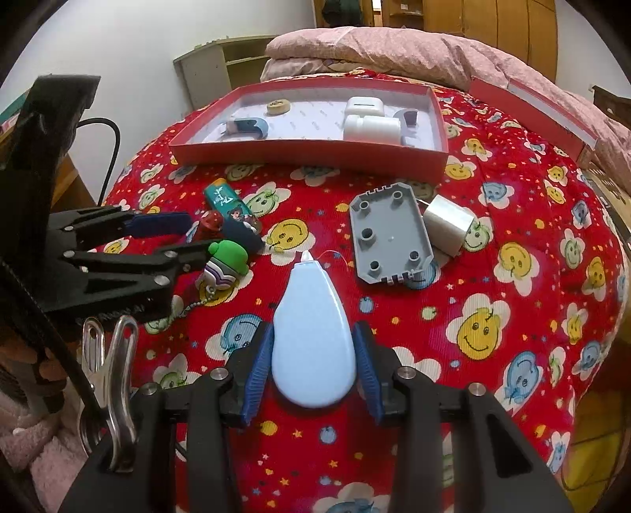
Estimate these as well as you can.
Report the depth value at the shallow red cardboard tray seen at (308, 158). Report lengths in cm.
It's 18.8 centimeters away.
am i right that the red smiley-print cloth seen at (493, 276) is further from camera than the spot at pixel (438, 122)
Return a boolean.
False
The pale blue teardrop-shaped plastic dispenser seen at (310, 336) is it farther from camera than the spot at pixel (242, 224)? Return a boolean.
False
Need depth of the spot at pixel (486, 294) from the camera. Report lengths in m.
Looks like 0.115 meters.
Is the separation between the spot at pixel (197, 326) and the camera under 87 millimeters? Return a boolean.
False
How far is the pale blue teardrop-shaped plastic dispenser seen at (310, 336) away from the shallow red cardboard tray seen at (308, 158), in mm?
I get 144 millimeters.
